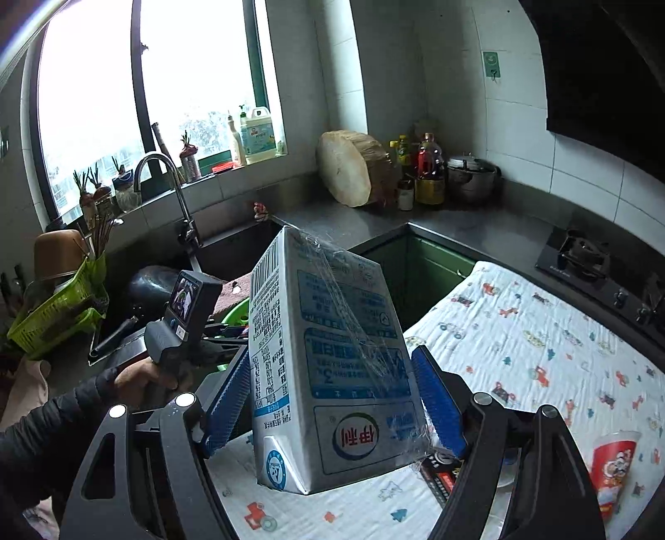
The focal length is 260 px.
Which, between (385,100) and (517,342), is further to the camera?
(385,100)

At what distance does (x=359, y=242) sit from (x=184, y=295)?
549 mm

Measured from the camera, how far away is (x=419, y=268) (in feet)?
2.853

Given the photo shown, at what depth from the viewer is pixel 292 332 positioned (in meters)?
0.083

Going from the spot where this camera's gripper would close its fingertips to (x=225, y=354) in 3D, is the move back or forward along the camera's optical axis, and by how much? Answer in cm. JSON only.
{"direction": "forward", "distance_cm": 16.1}

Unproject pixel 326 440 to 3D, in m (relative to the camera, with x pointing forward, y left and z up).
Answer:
(0.069, 0.002, -0.049)

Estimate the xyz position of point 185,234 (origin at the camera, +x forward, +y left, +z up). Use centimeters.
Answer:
(77.7, 50.9, 16.8)

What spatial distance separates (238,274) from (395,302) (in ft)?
2.074

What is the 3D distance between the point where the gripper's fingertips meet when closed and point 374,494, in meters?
0.236

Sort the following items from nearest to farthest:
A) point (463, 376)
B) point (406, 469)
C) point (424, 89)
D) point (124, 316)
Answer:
point (406, 469), point (463, 376), point (124, 316), point (424, 89)

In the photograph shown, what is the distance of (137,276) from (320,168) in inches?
33.86

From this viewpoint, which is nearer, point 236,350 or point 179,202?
point 236,350

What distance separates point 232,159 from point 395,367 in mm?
1099

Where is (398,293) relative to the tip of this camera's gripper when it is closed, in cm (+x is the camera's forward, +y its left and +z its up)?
(83.0, -25.5, -0.5)

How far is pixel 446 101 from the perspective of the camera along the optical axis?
0.903 meters

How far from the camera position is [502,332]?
0.386 meters

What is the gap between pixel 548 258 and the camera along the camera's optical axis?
0.561 m

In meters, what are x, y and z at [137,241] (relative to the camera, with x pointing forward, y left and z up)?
(0.772, 0.750, 0.159)

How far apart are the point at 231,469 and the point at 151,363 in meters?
0.175

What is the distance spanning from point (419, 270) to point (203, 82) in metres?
1.218

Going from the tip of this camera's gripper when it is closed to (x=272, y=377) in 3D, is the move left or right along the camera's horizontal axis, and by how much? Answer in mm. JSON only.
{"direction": "left", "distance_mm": 22}

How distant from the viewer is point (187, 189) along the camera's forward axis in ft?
2.713

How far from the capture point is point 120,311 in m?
0.606

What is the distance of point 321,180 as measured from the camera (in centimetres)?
112.2

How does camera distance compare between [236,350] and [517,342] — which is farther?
[517,342]

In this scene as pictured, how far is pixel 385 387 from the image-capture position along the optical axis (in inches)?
3.65

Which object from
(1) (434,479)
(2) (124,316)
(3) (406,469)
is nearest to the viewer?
(1) (434,479)
